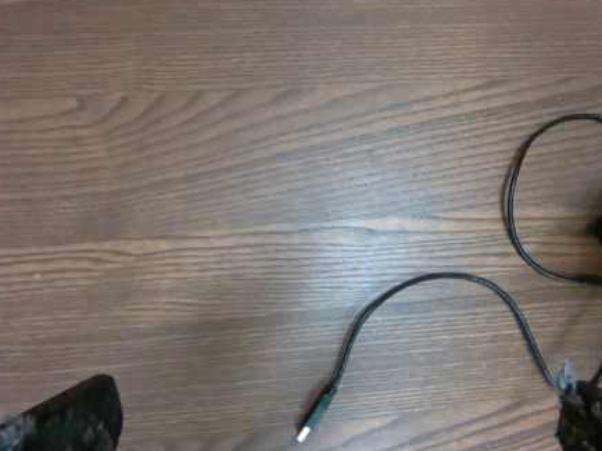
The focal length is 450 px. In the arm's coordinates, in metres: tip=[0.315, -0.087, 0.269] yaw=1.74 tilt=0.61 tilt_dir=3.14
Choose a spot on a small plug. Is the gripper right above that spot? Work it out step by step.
Small plug: at (322, 401)
Spot straight below the gripper: (300, 329)
Error right in the image ~ 0.019 m
Error up in the image ~ -0.055 m
Image right, in the arm's axes = (cos(yaw), sin(yaw)) = (cos(1.74), sin(1.74)) = (-0.168, 0.986)
Image up, in the arm's axes = (-sin(yaw), cos(yaw)) = (-0.986, -0.168)
Move = error right * image right + error up * image up = 0.019 * (-0.168, 0.986) + (-0.055) * (-0.986, -0.168) = (0.051, 0.028) m
New position = tip + move = (0.315, -0.087) + (0.051, 0.028) = (0.366, -0.059) m
Distance to move = sqrt(0.051**2 + 0.028**2) = 0.058 m
Lined up (within 0.02 m)? 0.058 >= 0.02, so no
